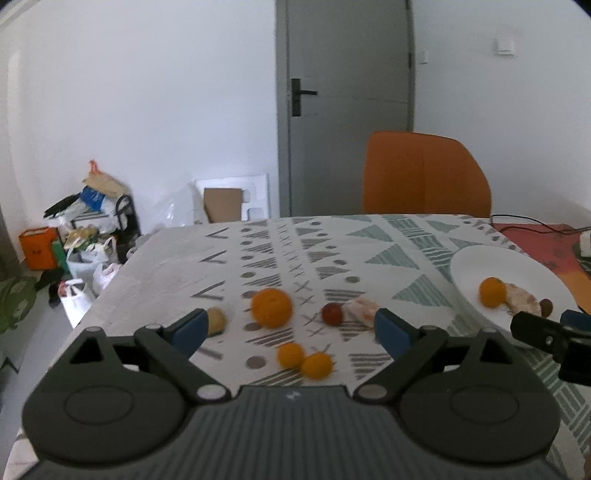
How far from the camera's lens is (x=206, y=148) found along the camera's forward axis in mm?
1537

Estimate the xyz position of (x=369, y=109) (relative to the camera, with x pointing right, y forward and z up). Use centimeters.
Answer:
(47.7, 150.5, 85.2)

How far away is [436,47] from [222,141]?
140.6 centimetres

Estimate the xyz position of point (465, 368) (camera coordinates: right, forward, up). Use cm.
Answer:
(4.9, 6.1, -3.5)

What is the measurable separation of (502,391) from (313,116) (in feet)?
5.474

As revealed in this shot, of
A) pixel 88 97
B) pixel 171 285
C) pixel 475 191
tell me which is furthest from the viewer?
pixel 88 97

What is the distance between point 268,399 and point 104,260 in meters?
1.624

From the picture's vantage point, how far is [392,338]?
0.110m

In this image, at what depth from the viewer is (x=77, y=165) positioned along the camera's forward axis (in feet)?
4.705

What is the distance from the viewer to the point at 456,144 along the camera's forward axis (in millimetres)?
751

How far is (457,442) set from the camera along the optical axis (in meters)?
0.037

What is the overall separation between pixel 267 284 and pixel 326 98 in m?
1.477

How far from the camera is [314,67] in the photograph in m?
1.361

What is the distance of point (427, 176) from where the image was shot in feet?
2.532

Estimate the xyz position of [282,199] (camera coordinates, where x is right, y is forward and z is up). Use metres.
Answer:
(-0.067, 1.727, 0.300)

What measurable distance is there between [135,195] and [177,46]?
3.309ft

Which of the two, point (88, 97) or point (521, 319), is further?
point (88, 97)

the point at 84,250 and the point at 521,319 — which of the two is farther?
the point at 84,250

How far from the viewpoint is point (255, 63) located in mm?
1329

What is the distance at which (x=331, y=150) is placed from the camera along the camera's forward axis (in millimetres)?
1611

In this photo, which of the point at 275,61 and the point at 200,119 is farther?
the point at 200,119

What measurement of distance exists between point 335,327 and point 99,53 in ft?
6.742

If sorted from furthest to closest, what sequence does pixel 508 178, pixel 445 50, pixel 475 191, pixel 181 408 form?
pixel 445 50
pixel 508 178
pixel 475 191
pixel 181 408
